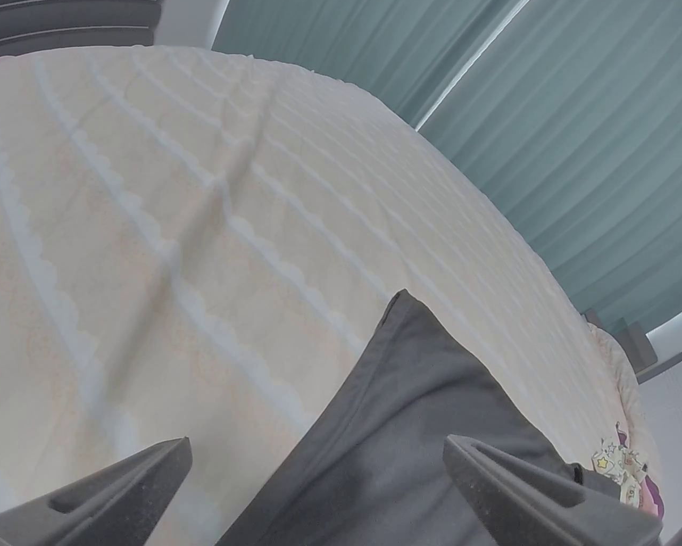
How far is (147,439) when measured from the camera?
0.317ft

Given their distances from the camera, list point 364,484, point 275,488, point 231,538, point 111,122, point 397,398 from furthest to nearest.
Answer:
point 111,122
point 397,398
point 364,484
point 275,488
point 231,538

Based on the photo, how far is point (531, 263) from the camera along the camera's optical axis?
872mm

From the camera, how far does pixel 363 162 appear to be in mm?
467

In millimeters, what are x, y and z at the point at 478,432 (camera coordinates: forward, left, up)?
(211, -127, -139)

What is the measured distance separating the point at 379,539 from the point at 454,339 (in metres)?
0.200

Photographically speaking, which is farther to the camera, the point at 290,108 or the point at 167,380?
the point at 290,108

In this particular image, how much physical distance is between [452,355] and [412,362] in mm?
62

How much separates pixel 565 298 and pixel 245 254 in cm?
127.0

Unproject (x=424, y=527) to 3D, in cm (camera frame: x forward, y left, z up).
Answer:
(13.5, -6.1, -16.5)

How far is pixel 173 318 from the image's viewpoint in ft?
0.465

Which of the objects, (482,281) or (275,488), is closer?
(275,488)

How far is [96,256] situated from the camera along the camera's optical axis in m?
0.133

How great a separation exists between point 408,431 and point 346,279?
0.136 meters

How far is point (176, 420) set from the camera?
0.110 m

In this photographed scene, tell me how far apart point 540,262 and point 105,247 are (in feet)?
4.265

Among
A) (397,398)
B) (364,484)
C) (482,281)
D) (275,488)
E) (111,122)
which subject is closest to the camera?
(275,488)

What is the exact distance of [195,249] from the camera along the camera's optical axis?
0.578ft

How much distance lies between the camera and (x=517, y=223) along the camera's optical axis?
1.352 meters

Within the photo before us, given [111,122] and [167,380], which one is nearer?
[167,380]

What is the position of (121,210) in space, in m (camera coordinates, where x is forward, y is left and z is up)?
(0.162, 0.154, 0.049)

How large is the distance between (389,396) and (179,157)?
273 mm

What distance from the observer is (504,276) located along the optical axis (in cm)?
55.0
